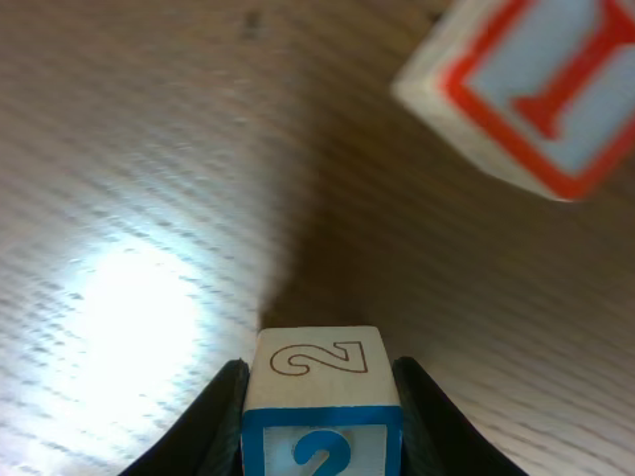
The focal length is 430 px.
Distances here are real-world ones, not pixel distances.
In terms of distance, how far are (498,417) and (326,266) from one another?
0.064 m

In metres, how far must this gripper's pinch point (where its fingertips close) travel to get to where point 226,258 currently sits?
0.036

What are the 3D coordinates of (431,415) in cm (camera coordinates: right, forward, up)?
(1.9, 7.0, -2.9)

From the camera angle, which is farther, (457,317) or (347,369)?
(457,317)

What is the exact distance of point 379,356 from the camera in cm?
8.8

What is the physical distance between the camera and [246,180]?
9.5 cm

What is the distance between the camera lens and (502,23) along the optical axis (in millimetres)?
59

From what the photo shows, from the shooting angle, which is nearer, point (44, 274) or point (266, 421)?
point (266, 421)

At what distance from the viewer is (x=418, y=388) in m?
0.079

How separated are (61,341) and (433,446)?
0.092 meters

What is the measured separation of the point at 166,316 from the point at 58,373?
0.109 ft

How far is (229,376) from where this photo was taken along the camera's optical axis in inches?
3.36

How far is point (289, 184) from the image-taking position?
0.313ft

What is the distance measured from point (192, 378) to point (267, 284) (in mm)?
33

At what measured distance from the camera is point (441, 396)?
75mm

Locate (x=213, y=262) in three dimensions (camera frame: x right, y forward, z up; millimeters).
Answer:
(-24, 100, -6)

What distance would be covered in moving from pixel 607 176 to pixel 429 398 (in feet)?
0.217

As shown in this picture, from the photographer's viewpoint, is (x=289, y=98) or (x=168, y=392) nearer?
(x=289, y=98)

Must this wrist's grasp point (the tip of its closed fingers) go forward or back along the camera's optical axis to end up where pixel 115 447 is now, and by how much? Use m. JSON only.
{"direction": "forward", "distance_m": 0.021}

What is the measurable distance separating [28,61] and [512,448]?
15.1 cm

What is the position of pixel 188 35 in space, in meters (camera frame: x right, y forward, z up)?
(-0.026, 0.086, 0.041)

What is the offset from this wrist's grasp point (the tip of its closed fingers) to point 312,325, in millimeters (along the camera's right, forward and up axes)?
(0, 11, 13)

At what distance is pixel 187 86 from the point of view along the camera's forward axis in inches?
3.49

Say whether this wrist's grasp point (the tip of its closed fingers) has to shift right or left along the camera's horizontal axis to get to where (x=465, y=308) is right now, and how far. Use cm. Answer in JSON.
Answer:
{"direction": "right", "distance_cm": 3.7}

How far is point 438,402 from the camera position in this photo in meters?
0.074
